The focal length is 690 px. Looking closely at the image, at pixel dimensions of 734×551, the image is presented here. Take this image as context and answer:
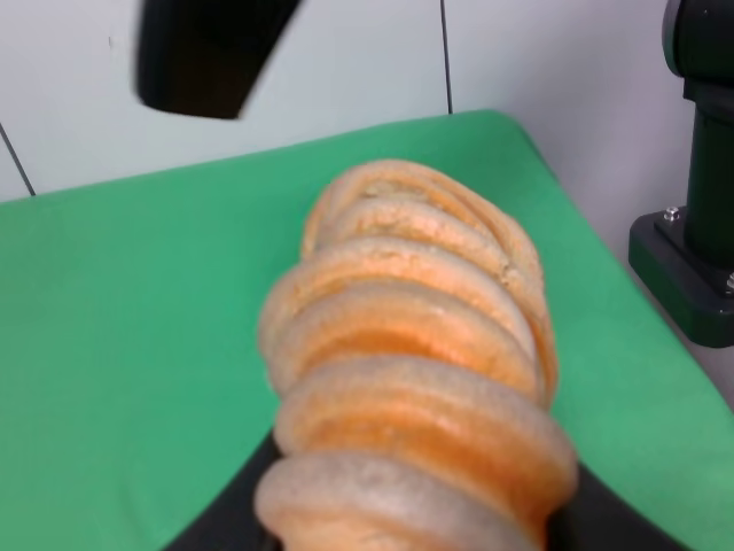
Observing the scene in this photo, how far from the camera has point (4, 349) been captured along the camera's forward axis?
48.7 centimetres

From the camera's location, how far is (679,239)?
0.415 m

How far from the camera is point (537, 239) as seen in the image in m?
0.505

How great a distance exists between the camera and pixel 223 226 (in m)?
0.561

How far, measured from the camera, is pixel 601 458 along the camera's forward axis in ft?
1.197

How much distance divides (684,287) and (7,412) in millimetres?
417

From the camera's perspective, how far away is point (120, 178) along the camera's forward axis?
0.649 metres

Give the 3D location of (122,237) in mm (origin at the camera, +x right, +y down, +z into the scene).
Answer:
(-203, -35, 567)

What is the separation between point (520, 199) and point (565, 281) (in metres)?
0.102

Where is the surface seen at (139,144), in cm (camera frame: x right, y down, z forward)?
(-21.1, -12.2, 63.1)

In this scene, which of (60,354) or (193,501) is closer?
(193,501)

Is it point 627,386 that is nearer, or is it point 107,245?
point 627,386

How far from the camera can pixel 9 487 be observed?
1.311ft

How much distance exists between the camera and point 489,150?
600 mm

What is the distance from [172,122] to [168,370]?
0.875ft

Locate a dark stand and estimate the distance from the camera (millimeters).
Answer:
(694, 230), 396 millimeters

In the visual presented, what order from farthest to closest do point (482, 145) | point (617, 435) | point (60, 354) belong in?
point (482, 145) → point (60, 354) → point (617, 435)

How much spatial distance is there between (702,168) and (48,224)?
0.497m
